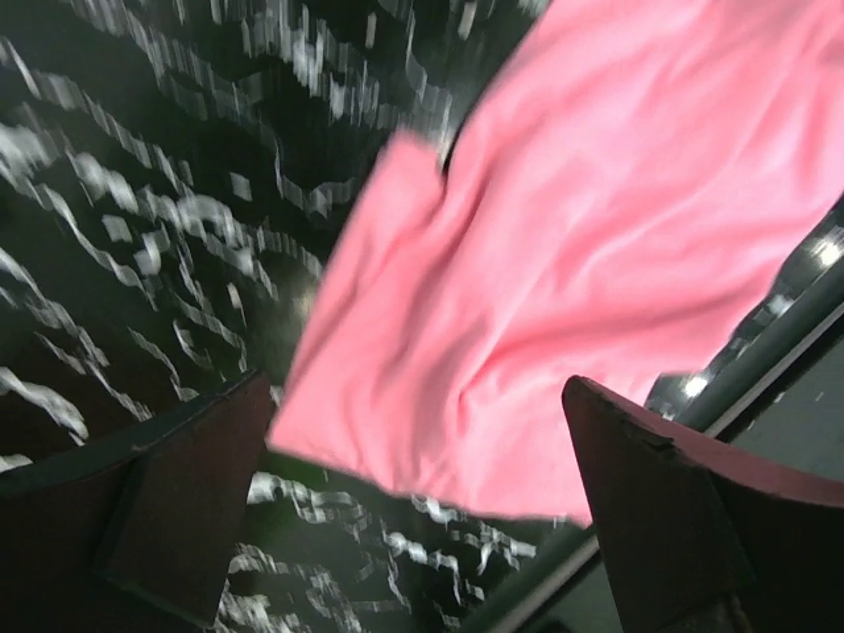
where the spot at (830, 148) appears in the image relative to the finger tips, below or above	above
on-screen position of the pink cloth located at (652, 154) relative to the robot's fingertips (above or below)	above
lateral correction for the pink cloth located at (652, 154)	right
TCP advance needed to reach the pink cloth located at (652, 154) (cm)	16.3
